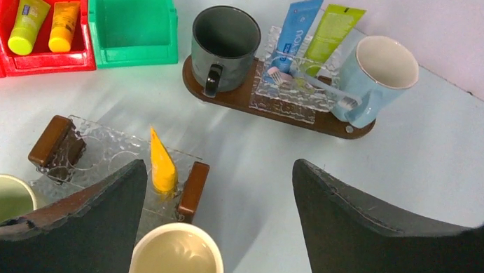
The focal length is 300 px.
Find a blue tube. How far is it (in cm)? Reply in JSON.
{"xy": [302, 12], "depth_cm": 34.4}
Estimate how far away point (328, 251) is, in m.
0.101
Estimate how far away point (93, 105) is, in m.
0.436
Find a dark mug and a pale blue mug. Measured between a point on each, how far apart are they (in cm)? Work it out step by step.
Dark mug: at (226, 29), depth ≈ 43.0 cm
Pale blue mug: at (368, 76), depth ≈ 35.2 cm
Difference across the image ≈ 18.4 cm
Depth difference = 43.0 − 35.2 = 7.8 cm
Total distance = √(difference across the image² + depth difference²) = √(18.4² + 7.8²) = 20.0 cm
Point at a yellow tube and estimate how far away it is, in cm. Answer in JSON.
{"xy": [65, 8], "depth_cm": 47.6}
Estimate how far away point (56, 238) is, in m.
0.068
